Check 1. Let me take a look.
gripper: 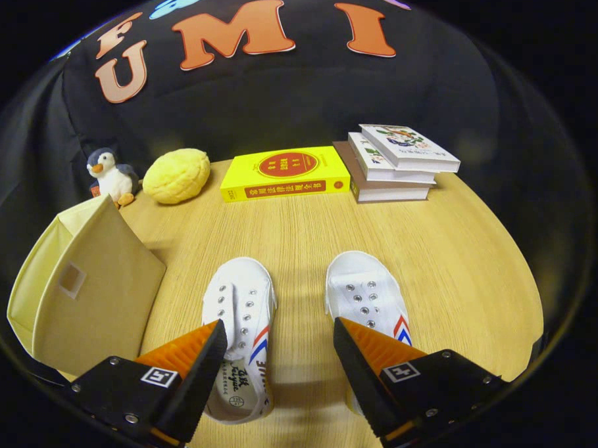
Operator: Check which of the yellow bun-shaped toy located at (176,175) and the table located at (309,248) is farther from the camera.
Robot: The yellow bun-shaped toy
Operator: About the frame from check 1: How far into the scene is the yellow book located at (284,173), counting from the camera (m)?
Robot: 0.440 m
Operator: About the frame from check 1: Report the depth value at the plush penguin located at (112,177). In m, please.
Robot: 0.434 m
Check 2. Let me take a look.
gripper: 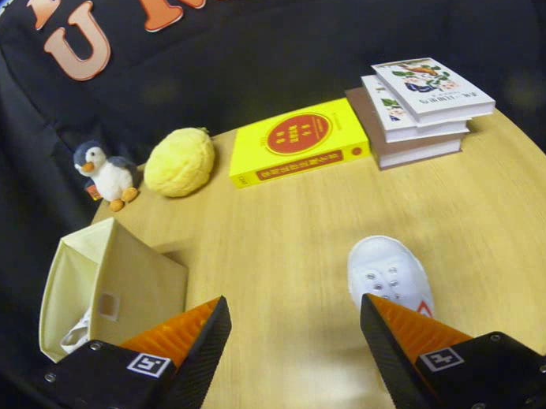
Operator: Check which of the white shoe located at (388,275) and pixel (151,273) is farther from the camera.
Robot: Pixel (151,273)
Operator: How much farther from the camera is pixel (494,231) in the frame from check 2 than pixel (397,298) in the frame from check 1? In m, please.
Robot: 0.052 m
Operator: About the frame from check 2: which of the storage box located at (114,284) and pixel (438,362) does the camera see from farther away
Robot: The storage box located at (114,284)
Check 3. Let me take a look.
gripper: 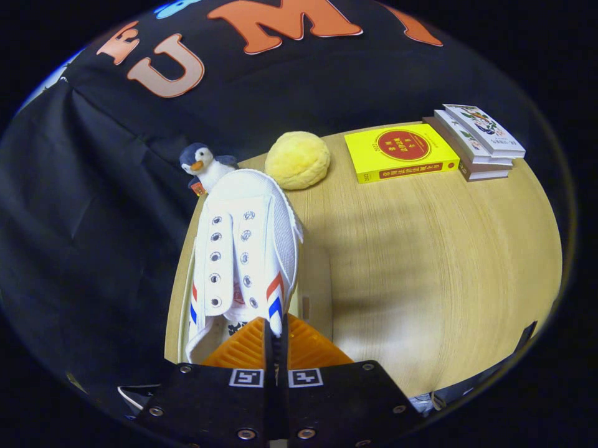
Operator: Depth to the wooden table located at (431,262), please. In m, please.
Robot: 0.305 m
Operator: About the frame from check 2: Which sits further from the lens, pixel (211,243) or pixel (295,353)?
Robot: Pixel (211,243)
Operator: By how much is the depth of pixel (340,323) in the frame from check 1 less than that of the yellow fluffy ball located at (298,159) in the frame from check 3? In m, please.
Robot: 0.289 m
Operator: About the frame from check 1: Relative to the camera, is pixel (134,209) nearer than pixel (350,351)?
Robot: No
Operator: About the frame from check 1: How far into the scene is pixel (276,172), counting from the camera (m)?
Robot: 0.449 m
